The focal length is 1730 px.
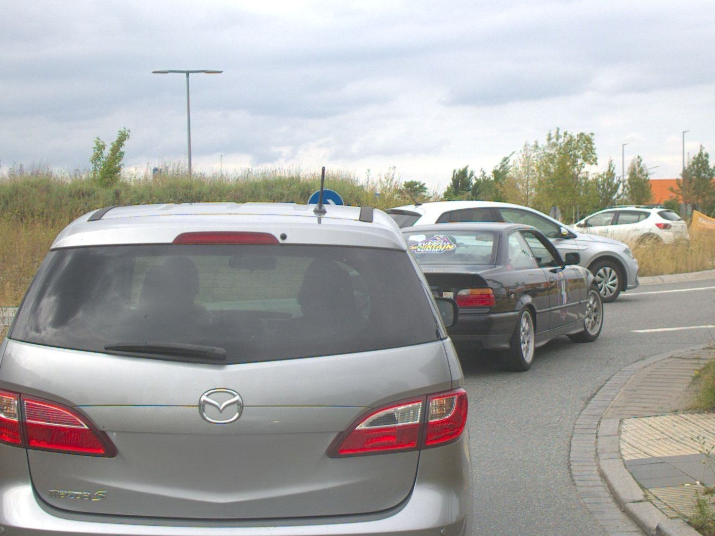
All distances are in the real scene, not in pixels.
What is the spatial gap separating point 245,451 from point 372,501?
1.49 feet

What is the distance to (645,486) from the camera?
9674 millimetres

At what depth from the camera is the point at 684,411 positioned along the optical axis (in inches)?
529

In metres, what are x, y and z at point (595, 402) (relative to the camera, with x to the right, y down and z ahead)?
(1.91, 1.07, 13.93)

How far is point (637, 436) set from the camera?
1207cm

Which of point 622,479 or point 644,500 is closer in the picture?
point 644,500

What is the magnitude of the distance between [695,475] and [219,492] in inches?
190

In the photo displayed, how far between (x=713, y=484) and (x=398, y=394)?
14.7ft

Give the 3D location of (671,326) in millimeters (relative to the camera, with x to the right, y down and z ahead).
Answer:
(3627, 677, 20132)

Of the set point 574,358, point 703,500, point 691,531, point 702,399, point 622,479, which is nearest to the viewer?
point 691,531

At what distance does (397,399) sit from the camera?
18.5 ft

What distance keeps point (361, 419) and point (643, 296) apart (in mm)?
20776

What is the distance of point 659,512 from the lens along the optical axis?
29.5 ft

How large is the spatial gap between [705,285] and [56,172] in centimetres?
1614

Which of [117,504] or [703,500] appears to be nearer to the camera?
[117,504]

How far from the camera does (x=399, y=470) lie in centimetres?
565

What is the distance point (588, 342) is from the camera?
18.1 metres

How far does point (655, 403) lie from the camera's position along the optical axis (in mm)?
13887

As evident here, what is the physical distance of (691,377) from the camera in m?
15.4

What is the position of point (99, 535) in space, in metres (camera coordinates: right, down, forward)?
(-0.83, 0.86, 5.56)

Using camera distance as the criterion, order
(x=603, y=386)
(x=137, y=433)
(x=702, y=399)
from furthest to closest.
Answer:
1. (x=603, y=386)
2. (x=702, y=399)
3. (x=137, y=433)

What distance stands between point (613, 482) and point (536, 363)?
564cm

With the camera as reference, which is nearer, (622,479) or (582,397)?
(622,479)
